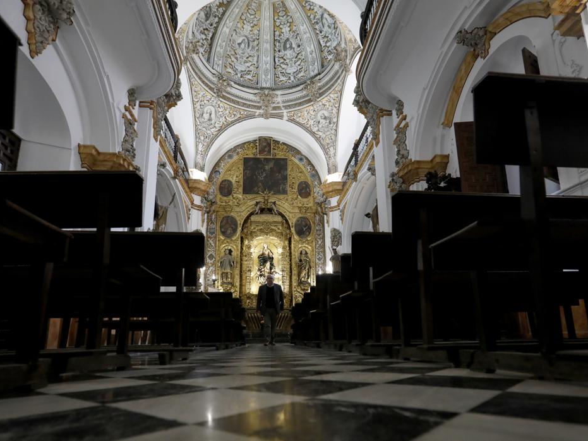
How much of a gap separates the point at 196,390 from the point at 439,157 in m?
6.15

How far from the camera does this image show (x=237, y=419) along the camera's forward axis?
85 centimetres

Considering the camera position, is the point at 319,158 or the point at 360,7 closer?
the point at 360,7

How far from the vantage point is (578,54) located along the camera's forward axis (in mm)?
3960

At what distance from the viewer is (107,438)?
700 mm

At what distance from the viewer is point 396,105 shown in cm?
763

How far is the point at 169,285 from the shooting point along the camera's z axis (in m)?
3.56

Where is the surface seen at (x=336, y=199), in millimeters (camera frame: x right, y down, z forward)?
(1430, -709, 14174)

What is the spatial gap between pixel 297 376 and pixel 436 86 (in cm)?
588

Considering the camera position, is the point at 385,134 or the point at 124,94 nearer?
the point at 124,94

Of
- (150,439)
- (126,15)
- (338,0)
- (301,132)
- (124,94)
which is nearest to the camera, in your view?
(150,439)

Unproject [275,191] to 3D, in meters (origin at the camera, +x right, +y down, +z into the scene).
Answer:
(-0.70, -1.07, 15.68)

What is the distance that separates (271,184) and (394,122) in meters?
8.28

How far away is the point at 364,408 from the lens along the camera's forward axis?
3.09 ft

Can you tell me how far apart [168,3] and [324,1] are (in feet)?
14.7

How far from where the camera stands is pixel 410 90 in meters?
7.22

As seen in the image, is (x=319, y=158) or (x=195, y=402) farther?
(x=319, y=158)

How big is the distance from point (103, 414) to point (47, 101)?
5.30 metres

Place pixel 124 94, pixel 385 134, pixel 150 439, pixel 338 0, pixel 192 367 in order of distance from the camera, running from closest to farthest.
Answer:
pixel 150 439 → pixel 192 367 → pixel 124 94 → pixel 385 134 → pixel 338 0

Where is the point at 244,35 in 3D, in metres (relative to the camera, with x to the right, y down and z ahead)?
(-1.56, -5.80, 13.26)

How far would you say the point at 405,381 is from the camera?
4.79 ft

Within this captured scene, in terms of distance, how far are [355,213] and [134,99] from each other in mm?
7453

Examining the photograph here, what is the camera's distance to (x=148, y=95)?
7.01 metres
